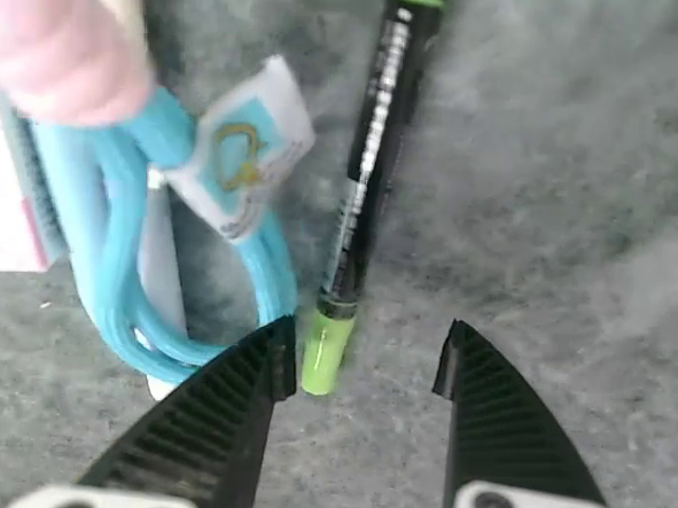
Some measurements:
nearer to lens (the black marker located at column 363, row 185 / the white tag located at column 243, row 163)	the white tag
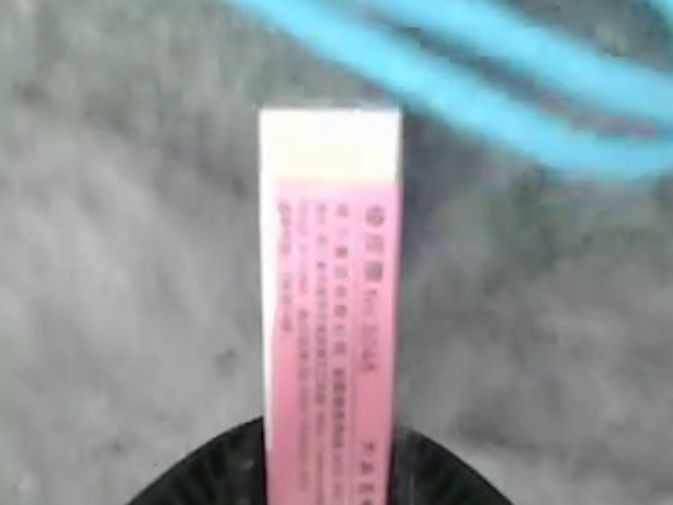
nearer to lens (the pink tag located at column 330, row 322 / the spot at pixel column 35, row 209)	the pink tag located at column 330, row 322
